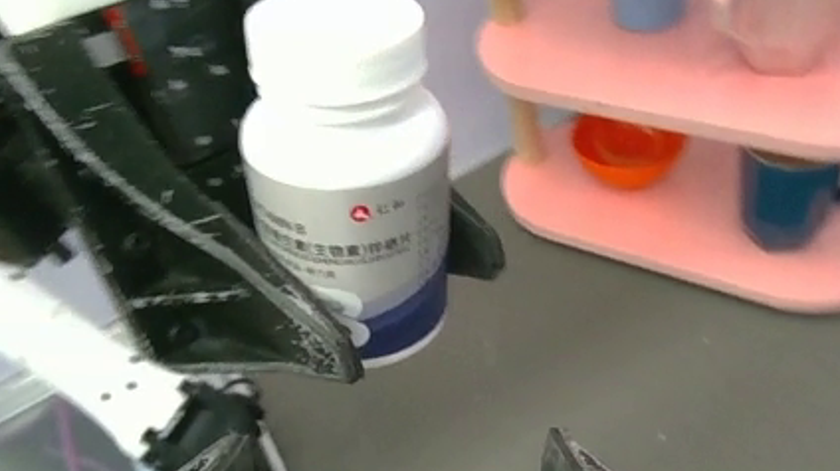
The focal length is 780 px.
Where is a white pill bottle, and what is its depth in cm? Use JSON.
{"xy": [343, 131], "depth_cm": 17.0}
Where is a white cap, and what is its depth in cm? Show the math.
Position in the image: (329, 42)
Opposite edges: (246, 44), (422, 44)
Apparent size = 422 - 246 = 176 px
Physical size: about 3.9 cm
Distance from the camera = focal length * physical size / apparent size = 780 * 3.9 / 176 = 17.3 cm
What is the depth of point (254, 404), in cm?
60.6
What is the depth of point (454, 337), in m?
0.757
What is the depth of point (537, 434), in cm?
67.0
